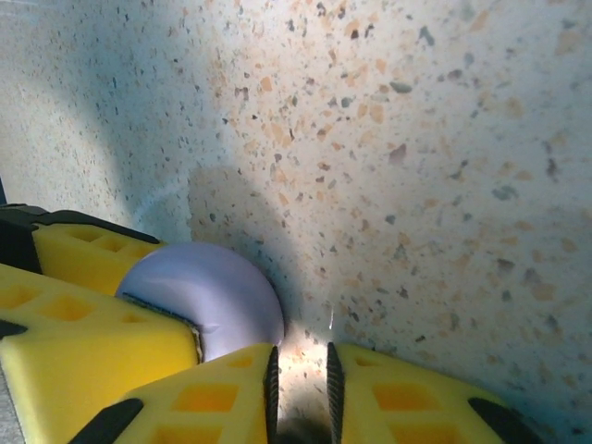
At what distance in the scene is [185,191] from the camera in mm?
130

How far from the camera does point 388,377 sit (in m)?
0.07

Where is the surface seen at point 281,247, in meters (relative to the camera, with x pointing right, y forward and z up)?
(-0.004, 0.099, -0.006)

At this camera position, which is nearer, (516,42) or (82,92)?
(516,42)

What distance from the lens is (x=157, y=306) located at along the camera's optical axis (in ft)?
0.31

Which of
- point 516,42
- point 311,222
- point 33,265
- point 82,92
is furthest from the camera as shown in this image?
point 82,92

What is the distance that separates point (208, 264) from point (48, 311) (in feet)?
0.12

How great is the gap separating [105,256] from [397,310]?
0.294 feet

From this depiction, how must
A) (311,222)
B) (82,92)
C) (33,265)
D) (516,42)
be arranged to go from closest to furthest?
(516,42) → (311,222) → (33,265) → (82,92)

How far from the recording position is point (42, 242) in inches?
4.51

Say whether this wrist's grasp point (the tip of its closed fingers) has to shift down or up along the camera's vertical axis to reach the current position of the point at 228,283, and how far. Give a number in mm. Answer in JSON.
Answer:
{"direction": "up", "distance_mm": 20}

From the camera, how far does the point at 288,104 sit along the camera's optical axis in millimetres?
85

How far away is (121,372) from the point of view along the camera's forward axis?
0.08m

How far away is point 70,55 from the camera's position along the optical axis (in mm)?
180

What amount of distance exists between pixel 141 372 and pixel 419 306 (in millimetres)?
64

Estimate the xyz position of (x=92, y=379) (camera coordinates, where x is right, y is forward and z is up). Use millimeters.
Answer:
(-44, 77, -33)

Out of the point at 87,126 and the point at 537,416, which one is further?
the point at 87,126

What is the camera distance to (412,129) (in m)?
0.07

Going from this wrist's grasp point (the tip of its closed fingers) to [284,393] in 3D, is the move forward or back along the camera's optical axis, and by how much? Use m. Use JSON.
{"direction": "forward", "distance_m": 0.023}

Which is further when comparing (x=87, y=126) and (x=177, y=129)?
(x=87, y=126)

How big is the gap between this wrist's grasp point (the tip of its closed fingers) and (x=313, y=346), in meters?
0.008

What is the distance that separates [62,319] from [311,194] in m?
0.06

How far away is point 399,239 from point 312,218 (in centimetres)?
2.3

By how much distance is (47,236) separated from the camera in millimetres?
115

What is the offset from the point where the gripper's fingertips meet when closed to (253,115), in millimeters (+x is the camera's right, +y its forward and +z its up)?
(-13, 1, 63)

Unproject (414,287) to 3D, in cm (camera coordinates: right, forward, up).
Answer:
(2.4, 7.3, -1.2)

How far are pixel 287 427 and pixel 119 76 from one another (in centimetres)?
14.8
